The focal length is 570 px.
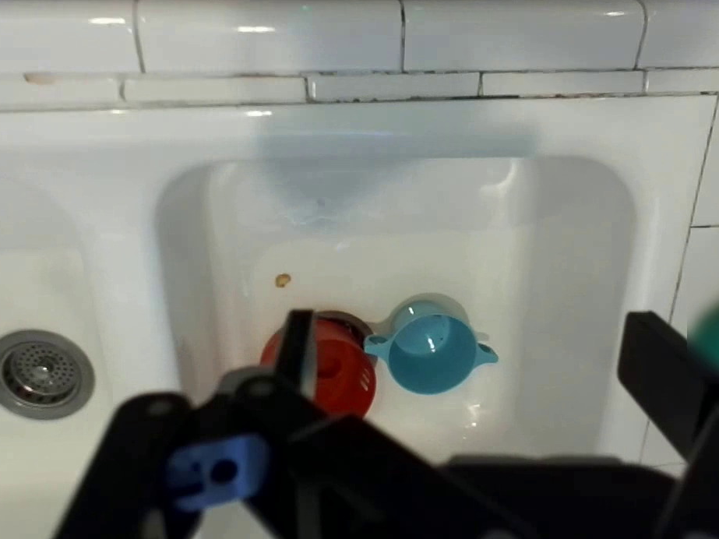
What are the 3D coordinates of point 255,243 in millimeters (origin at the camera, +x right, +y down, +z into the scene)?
(-107, -27, 593)

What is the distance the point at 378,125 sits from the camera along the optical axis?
0.37 metres

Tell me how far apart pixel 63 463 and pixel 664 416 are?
2.378 ft

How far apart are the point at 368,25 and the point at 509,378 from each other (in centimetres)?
46.7

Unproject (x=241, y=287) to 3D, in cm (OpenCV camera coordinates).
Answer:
(-12.5, 1.9, 60.9)

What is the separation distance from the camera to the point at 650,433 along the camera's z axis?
1.622 feet

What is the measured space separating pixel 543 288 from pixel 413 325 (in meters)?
0.15

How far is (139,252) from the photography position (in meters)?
0.41

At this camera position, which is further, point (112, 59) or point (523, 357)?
point (523, 357)

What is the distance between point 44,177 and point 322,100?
0.18 meters

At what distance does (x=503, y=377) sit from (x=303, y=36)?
478 mm

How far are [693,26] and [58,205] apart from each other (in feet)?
1.42

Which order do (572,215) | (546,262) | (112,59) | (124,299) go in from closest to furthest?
(112,59), (124,299), (572,215), (546,262)

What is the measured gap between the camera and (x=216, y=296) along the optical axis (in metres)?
0.59

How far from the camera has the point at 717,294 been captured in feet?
1.47

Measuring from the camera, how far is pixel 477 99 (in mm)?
374

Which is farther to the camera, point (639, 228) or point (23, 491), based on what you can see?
point (23, 491)

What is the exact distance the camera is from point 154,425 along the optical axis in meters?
0.10

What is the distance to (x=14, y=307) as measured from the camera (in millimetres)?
610

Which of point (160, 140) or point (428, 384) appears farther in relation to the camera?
point (428, 384)

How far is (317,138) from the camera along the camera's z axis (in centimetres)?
37.2

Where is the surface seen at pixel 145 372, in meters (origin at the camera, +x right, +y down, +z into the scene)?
(-0.167, 0.081, 0.448)

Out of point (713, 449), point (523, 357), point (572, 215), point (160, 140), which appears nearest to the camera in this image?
point (713, 449)
